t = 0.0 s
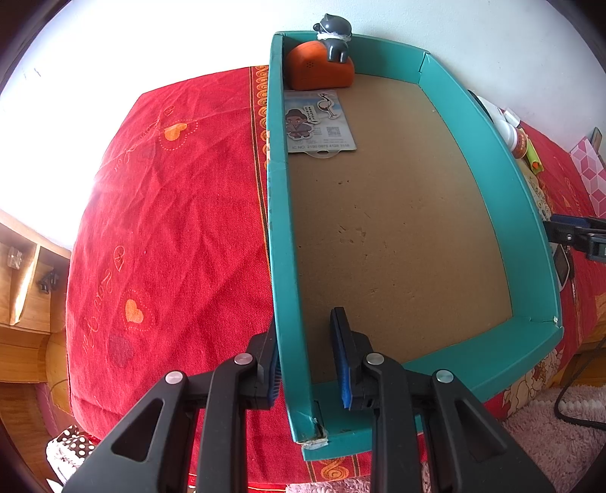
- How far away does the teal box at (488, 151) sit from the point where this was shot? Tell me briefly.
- Close to 14.2 centimeters.
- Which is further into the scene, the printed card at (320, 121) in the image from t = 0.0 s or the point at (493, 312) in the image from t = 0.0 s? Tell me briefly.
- I'd go with the printed card at (320, 121) in the image from t = 0.0 s.
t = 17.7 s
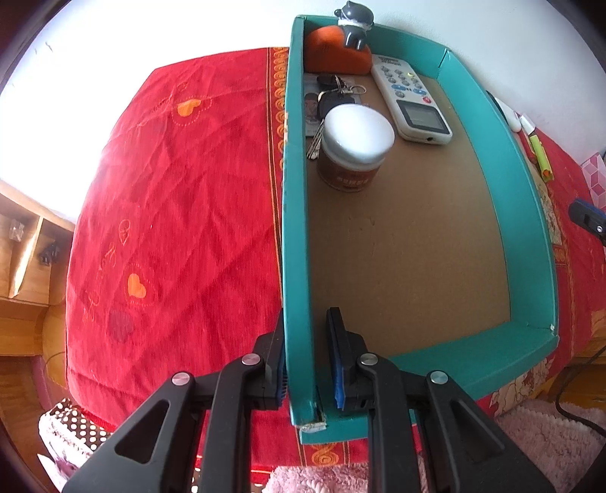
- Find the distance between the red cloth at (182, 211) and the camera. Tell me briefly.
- I'd say 14.2 centimeters.
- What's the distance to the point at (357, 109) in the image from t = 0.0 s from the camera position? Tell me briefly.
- Approximately 18.5 centimeters.
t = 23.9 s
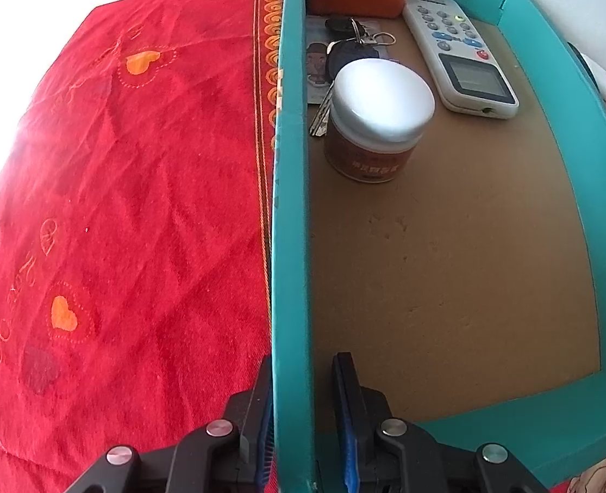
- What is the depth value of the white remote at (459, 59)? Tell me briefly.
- Roughly 16.8 centimeters from the viewpoint.
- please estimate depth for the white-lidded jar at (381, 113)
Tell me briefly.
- Looks like 11.3 centimeters.
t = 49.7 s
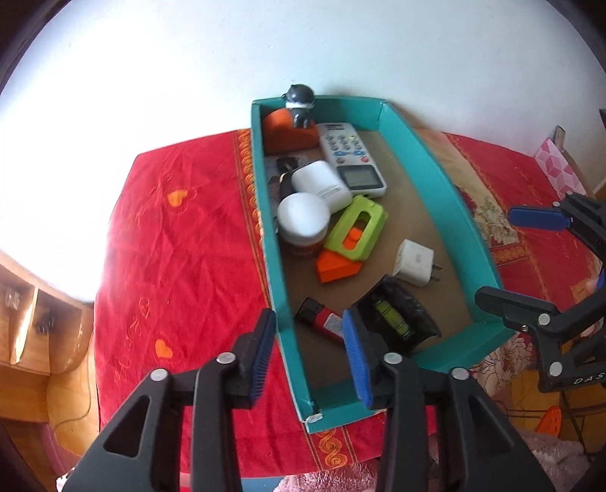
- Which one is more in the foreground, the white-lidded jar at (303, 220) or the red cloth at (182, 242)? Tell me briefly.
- The white-lidded jar is nearer the lens.
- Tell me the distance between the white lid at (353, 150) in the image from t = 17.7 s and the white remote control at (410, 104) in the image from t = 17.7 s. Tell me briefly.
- About 11.6 centimeters.
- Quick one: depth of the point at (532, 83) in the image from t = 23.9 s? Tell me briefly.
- I'd estimate 18.8 centimeters.
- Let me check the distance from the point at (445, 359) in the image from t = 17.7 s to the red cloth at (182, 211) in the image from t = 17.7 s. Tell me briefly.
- Just about 20.0 centimeters.
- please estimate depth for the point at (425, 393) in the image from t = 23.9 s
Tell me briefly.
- Somewhere near 12.4 centimeters.
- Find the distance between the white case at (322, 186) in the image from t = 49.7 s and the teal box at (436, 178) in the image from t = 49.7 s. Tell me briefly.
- approx 12.3 centimeters
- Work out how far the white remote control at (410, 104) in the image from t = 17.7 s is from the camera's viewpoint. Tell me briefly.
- Roughly 16.0 centimeters.
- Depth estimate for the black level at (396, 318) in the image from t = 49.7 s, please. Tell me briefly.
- Roughly 17.6 centimeters.
